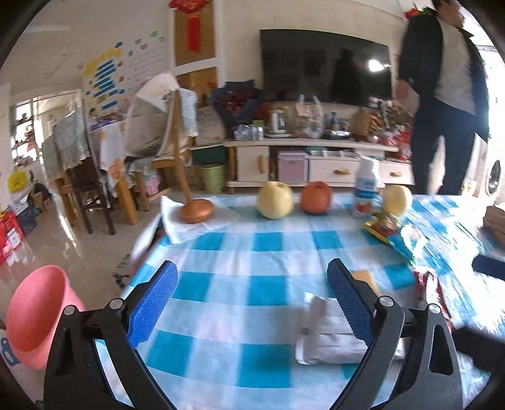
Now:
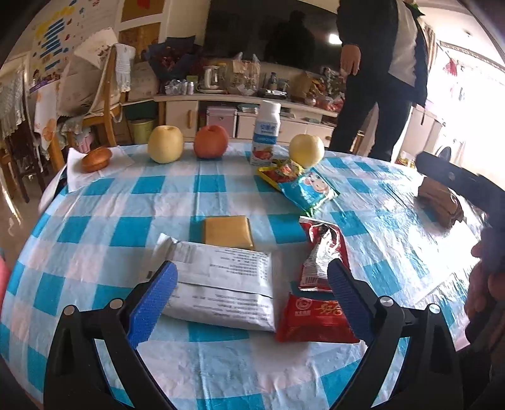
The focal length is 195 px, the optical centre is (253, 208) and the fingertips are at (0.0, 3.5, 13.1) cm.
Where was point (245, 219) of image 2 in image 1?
[370, 273]
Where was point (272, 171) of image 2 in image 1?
[377, 225]
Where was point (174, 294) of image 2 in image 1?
[335, 344]
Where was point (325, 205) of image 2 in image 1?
[420, 251]
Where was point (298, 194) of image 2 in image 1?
[403, 245]
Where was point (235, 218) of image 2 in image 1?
[363, 272]
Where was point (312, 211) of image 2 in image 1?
[413, 259]
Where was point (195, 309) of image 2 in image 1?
[352, 352]
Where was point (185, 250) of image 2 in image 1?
[337, 306]
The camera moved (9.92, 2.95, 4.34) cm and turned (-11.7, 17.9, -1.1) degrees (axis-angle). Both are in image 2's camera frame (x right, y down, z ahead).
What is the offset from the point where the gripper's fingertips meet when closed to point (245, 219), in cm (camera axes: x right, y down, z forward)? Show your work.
In image 1: (370, 273)
Lens distortion: too large to triangulate
Depth by eye ≈ 26.0 cm
Right of the camera = (x - centre x) × depth / focal length = (245 - 253) × 26.0 / 195 = -1.1 cm
Down from the camera = (y - centre y) × depth / focal length = (219 - 208) × 26.0 / 195 = 1.5 cm
From the fingertips = (right, down, depth) - fingertips = (-1.1, 1.5, 26.0) - (0.0, 3.5, 13.1) = (-1.1, -2.0, 12.9) cm
If I closed now, would that point be between the fingertips? no
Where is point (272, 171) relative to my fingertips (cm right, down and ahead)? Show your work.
In image 1: (377, 225)
Lens distortion: too large to triangulate
Depth by eye ≈ 34.9 cm
Right of the camera ≈ 3.4 cm
Down from the camera ≈ -6.8 cm
From the fingertips = (right, down, depth) - fingertips = (3.4, -6.8, 34.9) - (0.0, 3.5, 13.1) = (3.4, -10.3, 21.8) cm
If I closed now, would that point be between the fingertips? no
